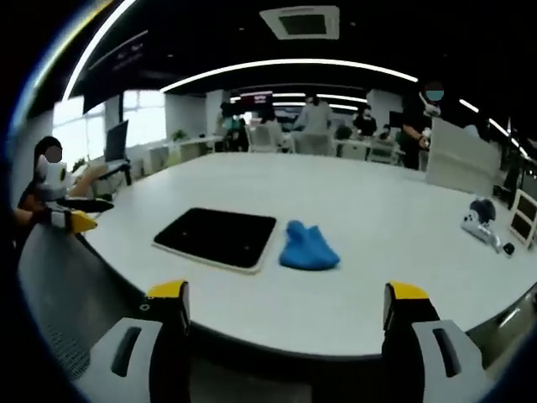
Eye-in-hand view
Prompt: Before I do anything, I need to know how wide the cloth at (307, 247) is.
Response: It measures about 8.4 cm.

